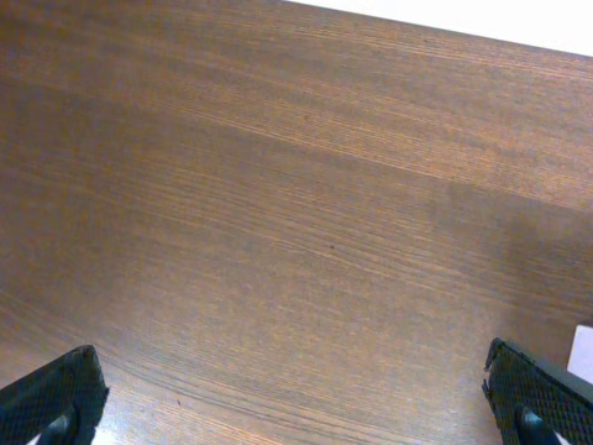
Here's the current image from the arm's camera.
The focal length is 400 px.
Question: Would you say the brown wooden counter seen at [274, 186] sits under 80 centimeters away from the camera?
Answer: yes

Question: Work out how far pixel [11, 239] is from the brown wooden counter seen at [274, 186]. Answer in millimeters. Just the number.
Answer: 295

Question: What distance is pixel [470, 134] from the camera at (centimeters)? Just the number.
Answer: 39

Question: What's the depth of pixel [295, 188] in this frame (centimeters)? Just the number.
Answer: 40

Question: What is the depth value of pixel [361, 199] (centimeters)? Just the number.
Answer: 39

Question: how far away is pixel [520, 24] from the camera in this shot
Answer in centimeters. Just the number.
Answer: 38

